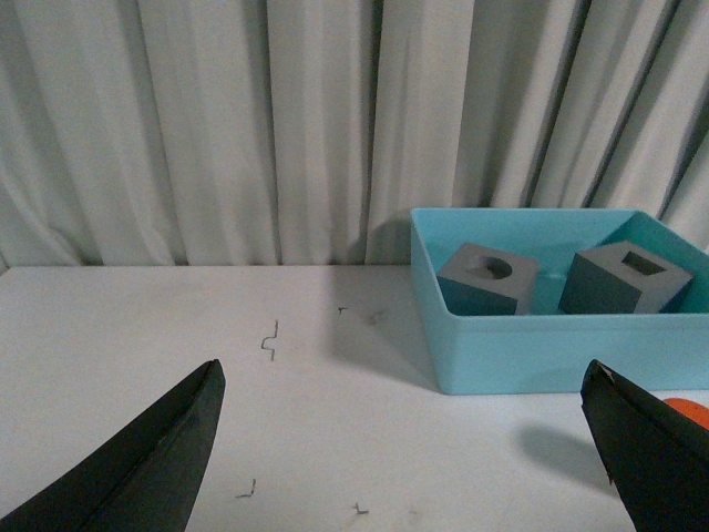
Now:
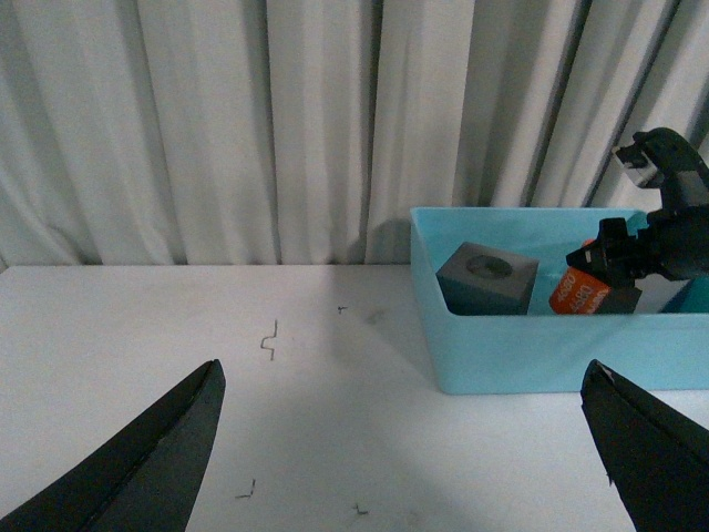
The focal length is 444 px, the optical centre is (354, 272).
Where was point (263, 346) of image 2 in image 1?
[263, 346]
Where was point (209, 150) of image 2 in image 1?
[210, 151]
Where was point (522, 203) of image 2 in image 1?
[522, 203]
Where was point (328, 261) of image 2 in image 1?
[328, 261]
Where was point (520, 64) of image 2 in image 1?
[519, 65]
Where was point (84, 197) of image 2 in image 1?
[85, 198]
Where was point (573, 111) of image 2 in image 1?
[573, 111]
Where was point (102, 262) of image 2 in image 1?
[103, 263]
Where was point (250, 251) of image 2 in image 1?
[251, 251]
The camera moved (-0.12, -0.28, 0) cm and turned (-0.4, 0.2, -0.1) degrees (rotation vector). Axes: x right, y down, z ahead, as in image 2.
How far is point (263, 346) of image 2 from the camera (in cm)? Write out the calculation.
In image 1: (263, 346)
Lens distortion: small
Without the rotation = (263, 346) rotated by (0.4, -0.2, 0.1) degrees = (261, 343)
Shift in y = 343 - 346 = -3 px, too small to triangulate
Estimated depth ≈ 49.6 cm
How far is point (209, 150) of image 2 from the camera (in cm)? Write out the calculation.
In image 1: (210, 151)
Lens distortion: small
Without the rotation = (210, 151) rotated by (0.4, -0.2, 0.1) degrees = (208, 147)
Shift in y = 147 - 150 = -3 px, too small to triangulate
Estimated depth ≈ 52.9 cm
